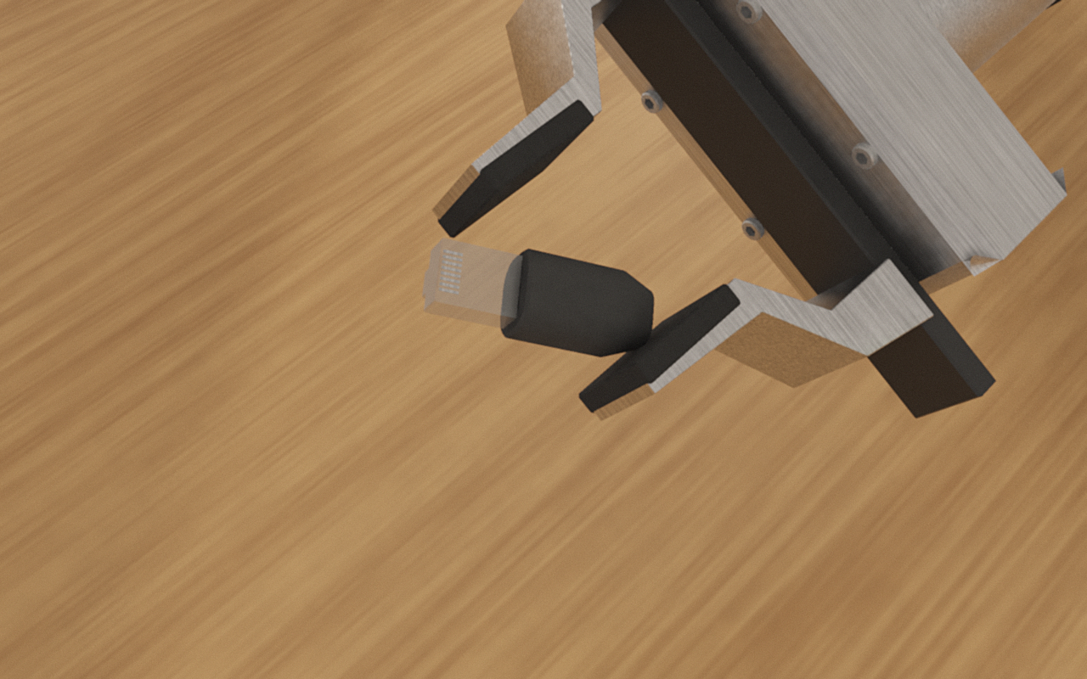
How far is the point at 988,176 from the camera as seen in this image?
0.824 feet

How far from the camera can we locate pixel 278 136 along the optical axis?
43.3 centimetres

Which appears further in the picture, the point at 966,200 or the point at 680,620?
the point at 680,620

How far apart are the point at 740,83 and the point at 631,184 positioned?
0.508 ft

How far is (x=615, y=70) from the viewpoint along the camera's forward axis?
0.451m

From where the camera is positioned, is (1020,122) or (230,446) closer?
(230,446)

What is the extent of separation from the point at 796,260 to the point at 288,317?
160mm

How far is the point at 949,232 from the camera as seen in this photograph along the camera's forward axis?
249 millimetres

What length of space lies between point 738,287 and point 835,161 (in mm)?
35

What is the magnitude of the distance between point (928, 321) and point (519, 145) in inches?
3.41

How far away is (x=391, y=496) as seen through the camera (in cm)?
33.4

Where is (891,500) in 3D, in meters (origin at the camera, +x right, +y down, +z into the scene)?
(0.084, 0.039, 0.328)

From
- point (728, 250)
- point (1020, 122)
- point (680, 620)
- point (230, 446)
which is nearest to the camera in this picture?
point (680, 620)

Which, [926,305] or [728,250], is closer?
[926,305]

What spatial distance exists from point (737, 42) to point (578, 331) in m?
0.066

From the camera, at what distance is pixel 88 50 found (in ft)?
1.537

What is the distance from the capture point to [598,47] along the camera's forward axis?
0.461 metres

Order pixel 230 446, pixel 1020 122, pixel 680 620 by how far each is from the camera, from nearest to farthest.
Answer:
pixel 680 620, pixel 230 446, pixel 1020 122

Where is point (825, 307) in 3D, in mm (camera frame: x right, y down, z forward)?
(53, -6, 254)

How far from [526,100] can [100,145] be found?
219 millimetres

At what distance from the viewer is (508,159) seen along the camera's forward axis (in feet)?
0.757

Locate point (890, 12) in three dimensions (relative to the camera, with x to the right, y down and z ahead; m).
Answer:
(0.064, -0.061, 0.253)

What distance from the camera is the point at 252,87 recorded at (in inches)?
17.75
